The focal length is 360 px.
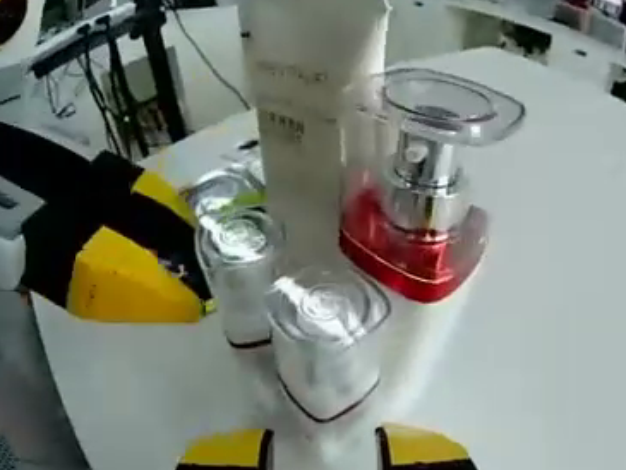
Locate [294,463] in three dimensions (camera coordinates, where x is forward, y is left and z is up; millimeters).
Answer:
(160, 11, -117)

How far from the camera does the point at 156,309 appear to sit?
11.1 centimetres

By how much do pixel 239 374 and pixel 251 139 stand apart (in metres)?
0.295

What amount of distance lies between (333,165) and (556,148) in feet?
1.455

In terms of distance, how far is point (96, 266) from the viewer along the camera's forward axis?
9.8 cm

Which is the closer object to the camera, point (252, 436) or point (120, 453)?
point (252, 436)

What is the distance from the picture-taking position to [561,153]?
391 mm

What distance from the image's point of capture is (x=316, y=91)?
0.330ft

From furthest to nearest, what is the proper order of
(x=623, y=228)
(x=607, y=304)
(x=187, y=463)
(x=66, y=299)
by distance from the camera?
(x=623, y=228) > (x=607, y=304) > (x=66, y=299) > (x=187, y=463)

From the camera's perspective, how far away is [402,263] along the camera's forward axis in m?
0.089

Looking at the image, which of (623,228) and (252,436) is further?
(623,228)

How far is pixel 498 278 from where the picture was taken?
0.800 ft

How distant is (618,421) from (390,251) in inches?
8.54

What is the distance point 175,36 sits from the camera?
5.233ft

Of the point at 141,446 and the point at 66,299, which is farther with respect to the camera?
the point at 141,446

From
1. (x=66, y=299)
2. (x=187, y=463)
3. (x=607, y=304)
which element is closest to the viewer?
(x=187, y=463)

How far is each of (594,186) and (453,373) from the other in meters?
0.325

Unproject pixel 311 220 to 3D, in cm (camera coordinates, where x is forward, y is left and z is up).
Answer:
(12.7, 0.1, 0.5)

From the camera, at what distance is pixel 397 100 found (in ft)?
0.260

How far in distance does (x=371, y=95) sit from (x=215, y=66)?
6.830 feet

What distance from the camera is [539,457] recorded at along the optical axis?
14.5cm

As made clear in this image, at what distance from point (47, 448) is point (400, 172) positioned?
0.250m

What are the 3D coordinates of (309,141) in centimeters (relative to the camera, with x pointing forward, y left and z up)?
(11.2, 0.1, 2.9)
